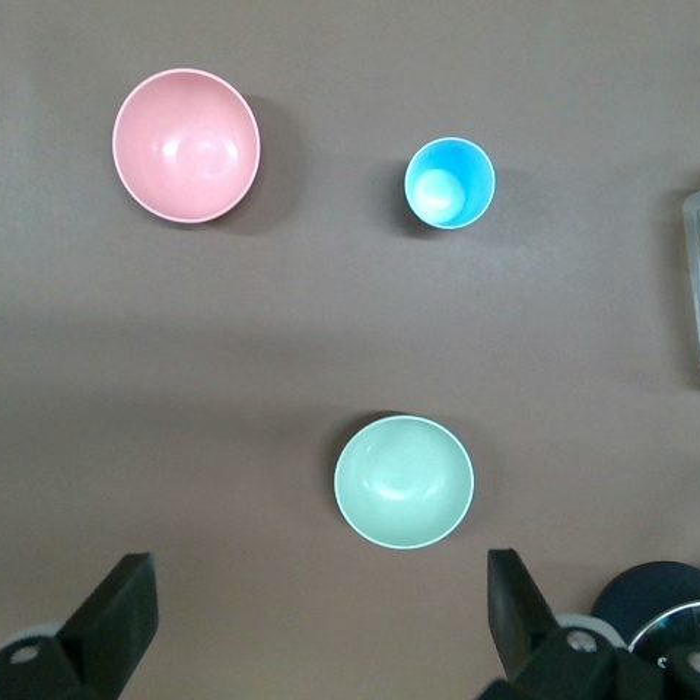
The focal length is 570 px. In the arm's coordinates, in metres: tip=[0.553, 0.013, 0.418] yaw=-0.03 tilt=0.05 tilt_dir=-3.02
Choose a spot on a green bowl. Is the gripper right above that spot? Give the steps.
Green bowl: at (404, 474)
Spot straight below the gripper: (365, 360)
Error right in the picture ≈ 0.041 m
Error up in the picture ≈ -0.122 m
Picture right, in the arm's axes = (cos(yaw), sin(yaw)) = (cos(-0.03), sin(-0.03)) = (1.000, -0.030)
Picture up, in the arm's axes = (-sin(yaw), cos(yaw)) = (0.030, 1.000)
Move = error right · picture right + error up · picture up = 0.041 · (1.000, -0.030) + (-0.122) · (0.030, 1.000) = (0.037, -0.123) m
New position = tip + move = (0.553, 0.013) + (0.037, -0.123) = (0.590, -0.110) m
Length of the move = √(0.037² + (-0.123)²) = 0.128 m
Lined up (within 0.02 m)? 0.128 ≥ 0.02, so no
